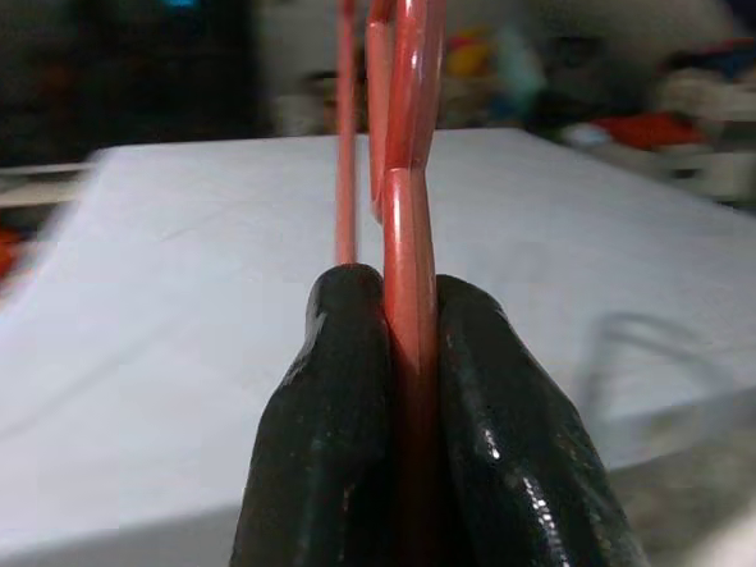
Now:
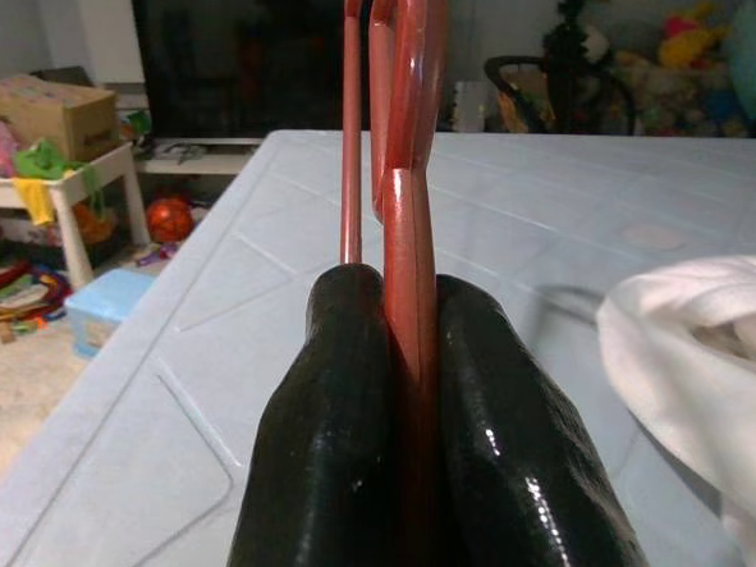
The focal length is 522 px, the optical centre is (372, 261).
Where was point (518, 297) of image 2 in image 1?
[325, 238]
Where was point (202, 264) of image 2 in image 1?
[75, 246]
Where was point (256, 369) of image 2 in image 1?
[140, 298]
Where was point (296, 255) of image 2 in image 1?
[154, 232]
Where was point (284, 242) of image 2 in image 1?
[142, 225]
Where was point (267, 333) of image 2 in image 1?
[143, 279]
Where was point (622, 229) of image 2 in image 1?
hidden
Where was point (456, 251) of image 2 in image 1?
[280, 217]
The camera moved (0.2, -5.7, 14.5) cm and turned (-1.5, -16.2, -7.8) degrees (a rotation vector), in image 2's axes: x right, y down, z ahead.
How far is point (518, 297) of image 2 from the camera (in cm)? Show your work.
Same point in image 1: (325, 238)
Lens distortion: small
With the camera's turn undone = (325, 238) rotated by (1.5, 16.2, 7.8) degrees = (478, 228)
Parallax in y = 228 - 297 = -69 px
Pixels from centre = 228 - 261 = -33 px
Depth = (focal length * move down - pixels from centre * move ahead) / parallax = (522 * (-5.7) - (-33) * 14.5) / (-69) = (-2975.4 - (-478.5)) / (-69) = -2496.9 / (-69) = 36.2 cm
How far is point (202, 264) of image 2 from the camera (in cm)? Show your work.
Same point in image 1: (75, 246)
Lens distortion: small
With the camera's turn undone = (75, 246) rotated by (1.5, 16.2, 7.8) degrees = (252, 208)
Parallax in y = 208 - 264 = -56 px
Pixels from centre = 208 - 261 = -53 px
Depth = (focal length * move down - pixels from centre * move ahead) / parallax = (522 * (-5.7) - (-53) * 14.5) / (-56) = (-2975.4 - (-768.5)) / (-56) = -2206.9 / (-56) = 39.4 cm
